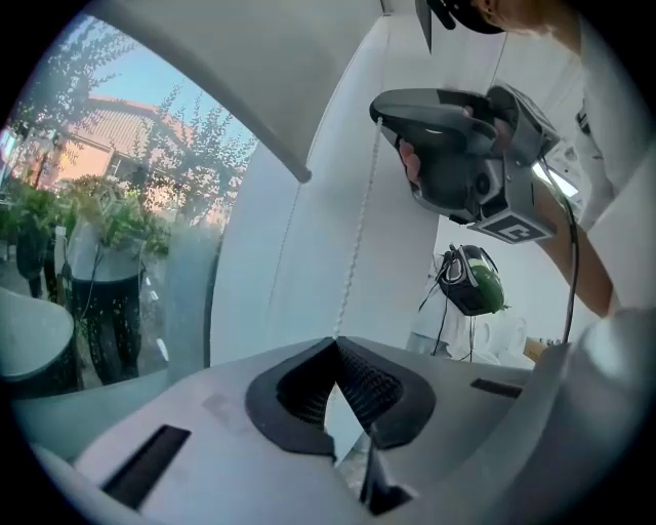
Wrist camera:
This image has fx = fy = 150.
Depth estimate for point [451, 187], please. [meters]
0.108 m
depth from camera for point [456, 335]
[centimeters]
61.1 cm
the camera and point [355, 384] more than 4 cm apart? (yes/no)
yes
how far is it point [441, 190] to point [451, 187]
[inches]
0.4 in
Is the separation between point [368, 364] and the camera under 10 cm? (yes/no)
yes
